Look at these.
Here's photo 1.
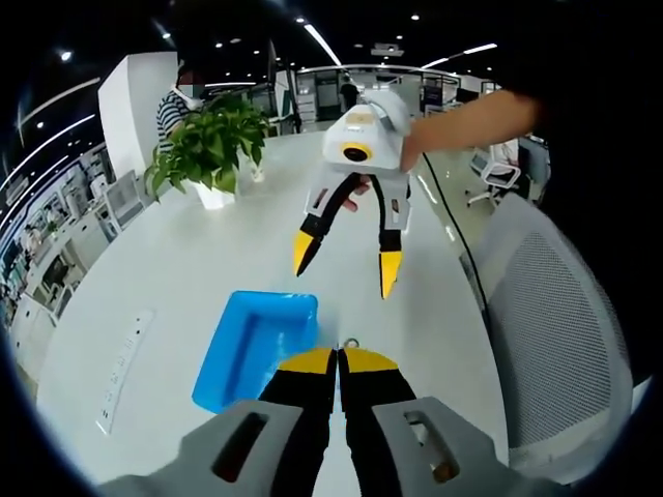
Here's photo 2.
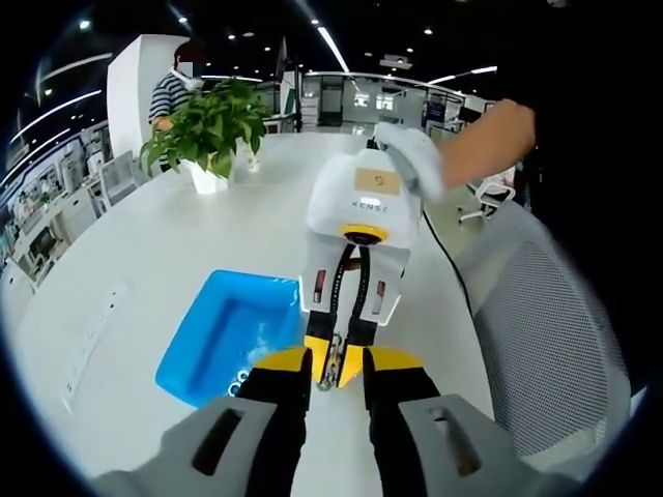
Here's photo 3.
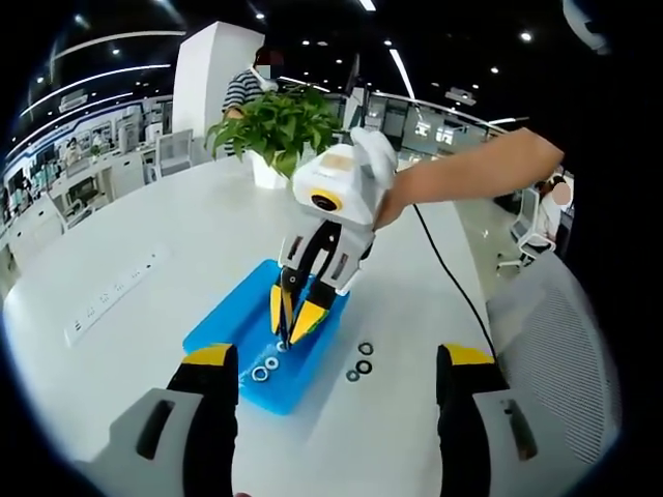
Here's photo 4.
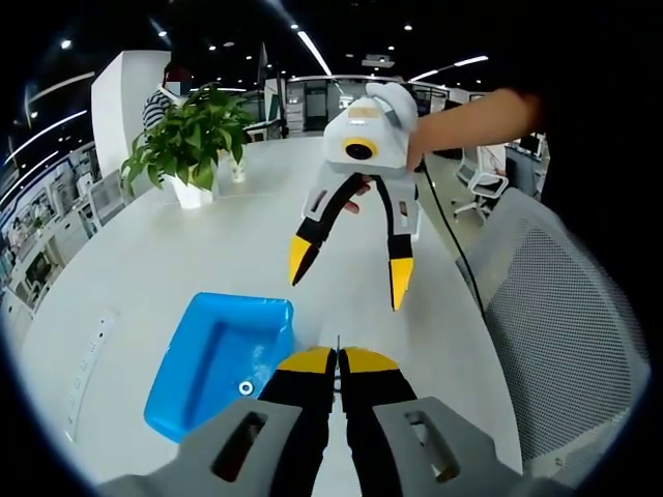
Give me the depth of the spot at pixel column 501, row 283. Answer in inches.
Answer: About 9.7 in from the camera.
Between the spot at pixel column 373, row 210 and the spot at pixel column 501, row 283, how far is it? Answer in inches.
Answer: 12.2 in or so.
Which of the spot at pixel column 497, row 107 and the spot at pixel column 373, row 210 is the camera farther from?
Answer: It would be the spot at pixel column 373, row 210.
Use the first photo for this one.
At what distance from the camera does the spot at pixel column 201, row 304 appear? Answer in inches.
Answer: The depth is 12.7 in.
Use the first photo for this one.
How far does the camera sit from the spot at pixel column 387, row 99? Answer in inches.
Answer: It's about 6.3 in away.
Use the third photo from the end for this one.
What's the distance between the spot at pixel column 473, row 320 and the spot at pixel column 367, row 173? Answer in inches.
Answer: Straight line: 12.6 in.
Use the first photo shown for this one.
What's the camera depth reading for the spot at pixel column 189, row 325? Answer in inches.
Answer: Its depth is about 11.3 in.
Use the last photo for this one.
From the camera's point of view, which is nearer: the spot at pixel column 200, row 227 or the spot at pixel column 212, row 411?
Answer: Going with the spot at pixel column 212, row 411.
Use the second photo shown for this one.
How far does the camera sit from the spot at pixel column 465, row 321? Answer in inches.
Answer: It's about 10.3 in away.
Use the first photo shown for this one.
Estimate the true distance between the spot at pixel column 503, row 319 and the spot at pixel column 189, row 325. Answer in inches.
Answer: About 19.6 in, straight-line.
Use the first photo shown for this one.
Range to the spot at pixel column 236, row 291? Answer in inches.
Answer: About 10.7 in.
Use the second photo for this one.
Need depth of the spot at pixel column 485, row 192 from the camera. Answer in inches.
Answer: The camera is 62.7 in from the spot at pixel column 485, row 192.
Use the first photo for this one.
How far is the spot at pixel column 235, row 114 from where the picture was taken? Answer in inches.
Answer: Roughly 18.5 in from the viewpoint.
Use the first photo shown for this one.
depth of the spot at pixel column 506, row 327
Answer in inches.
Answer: Depth: 9.2 in.
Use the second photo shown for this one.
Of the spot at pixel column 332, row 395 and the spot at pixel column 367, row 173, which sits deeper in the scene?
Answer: The spot at pixel column 332, row 395 is further.
